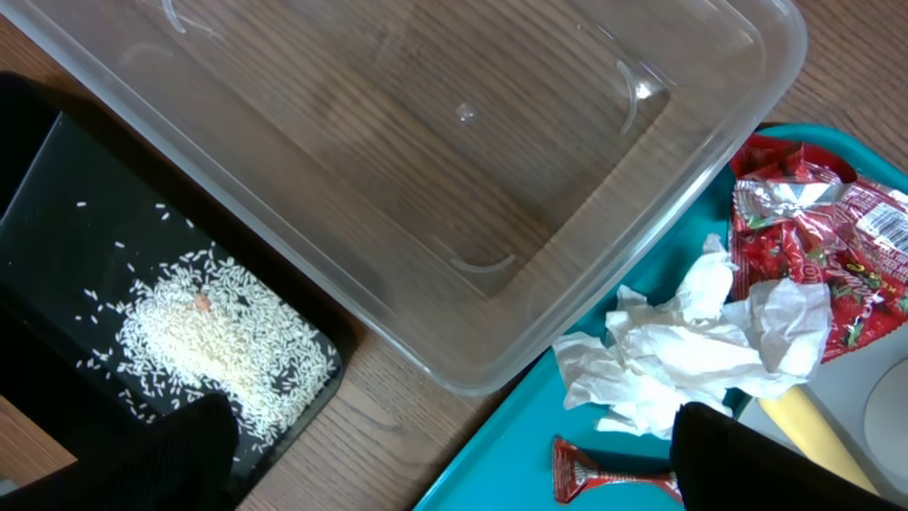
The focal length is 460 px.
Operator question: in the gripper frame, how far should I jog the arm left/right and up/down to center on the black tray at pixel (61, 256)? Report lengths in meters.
left: 0.274 m, down: 0.067 m
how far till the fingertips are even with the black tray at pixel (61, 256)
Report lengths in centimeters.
about 21.4 cm
